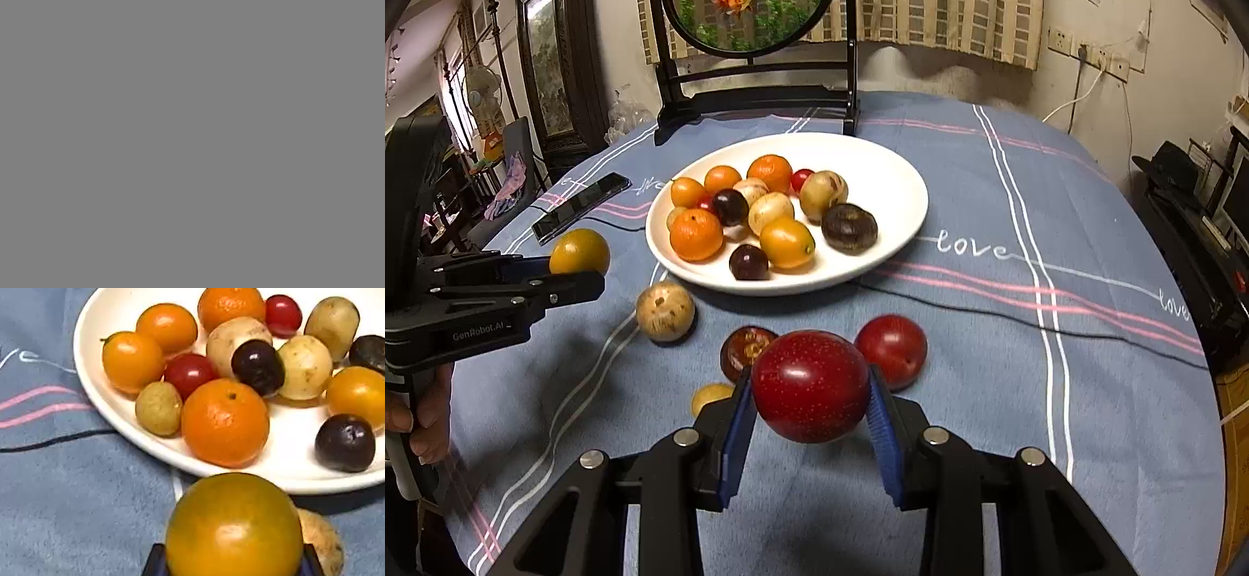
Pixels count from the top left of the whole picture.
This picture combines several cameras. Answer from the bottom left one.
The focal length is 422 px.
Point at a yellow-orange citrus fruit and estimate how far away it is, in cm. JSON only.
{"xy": [234, 543], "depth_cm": 9.7}
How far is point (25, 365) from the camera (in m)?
0.24
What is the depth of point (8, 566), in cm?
17.3
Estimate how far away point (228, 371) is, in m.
0.23
